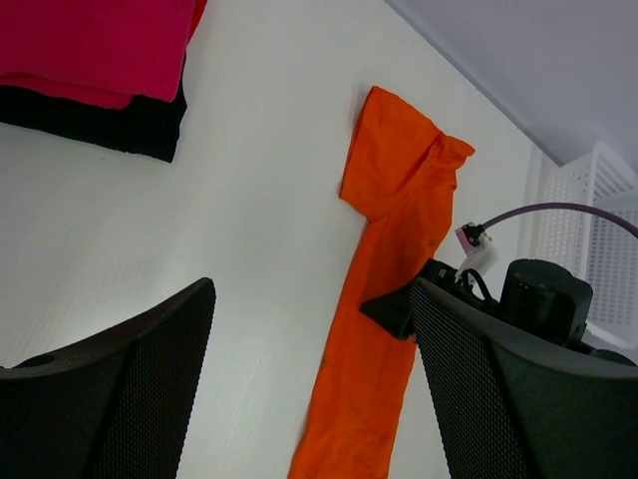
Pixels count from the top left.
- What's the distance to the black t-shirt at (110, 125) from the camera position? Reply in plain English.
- Measured from the camera, the black t-shirt at (110, 125) is 14 inches away.
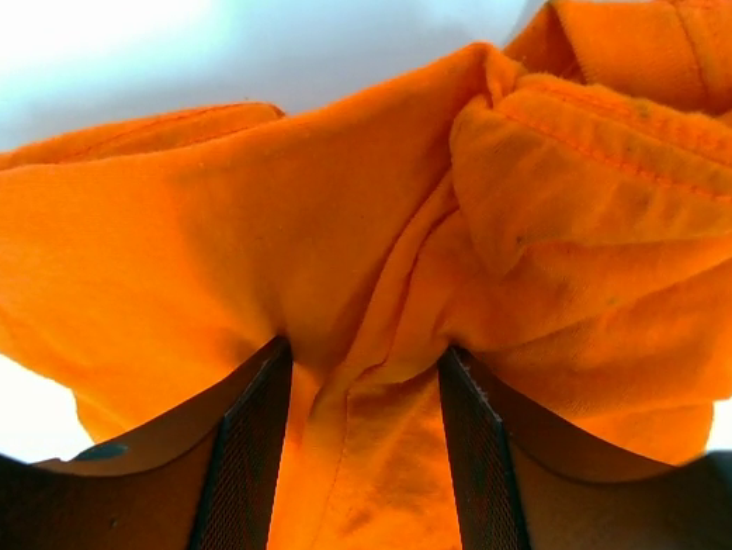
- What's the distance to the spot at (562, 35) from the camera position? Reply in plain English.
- Measured from the camera, the spot at (562, 35) is 4 inches away.
